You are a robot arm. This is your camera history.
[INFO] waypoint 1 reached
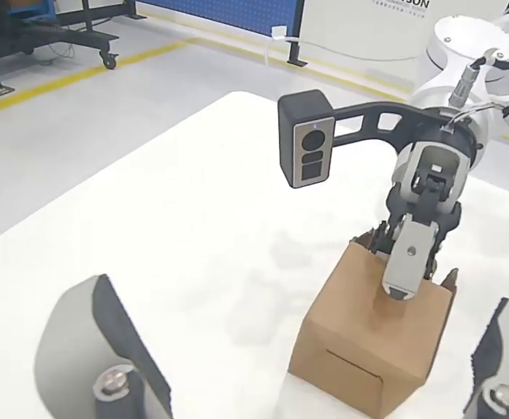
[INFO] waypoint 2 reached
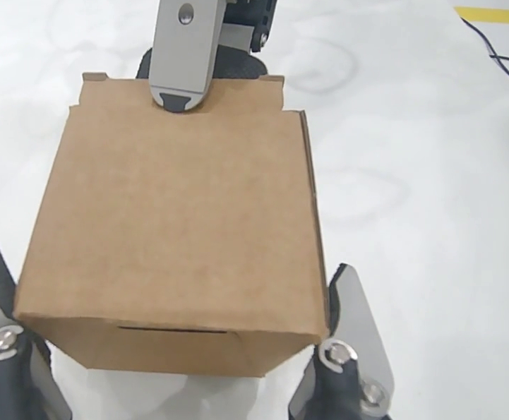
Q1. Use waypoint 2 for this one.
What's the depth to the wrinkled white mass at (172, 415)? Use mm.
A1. 133

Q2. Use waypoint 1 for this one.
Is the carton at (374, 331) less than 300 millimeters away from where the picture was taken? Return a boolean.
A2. True

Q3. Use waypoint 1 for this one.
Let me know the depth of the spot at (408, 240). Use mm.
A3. 202

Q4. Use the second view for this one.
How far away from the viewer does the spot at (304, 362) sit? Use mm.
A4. 158

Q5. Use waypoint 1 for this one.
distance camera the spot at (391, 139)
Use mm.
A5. 289

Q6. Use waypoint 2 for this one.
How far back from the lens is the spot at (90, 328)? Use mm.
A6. 80

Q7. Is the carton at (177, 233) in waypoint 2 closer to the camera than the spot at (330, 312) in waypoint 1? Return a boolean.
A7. True

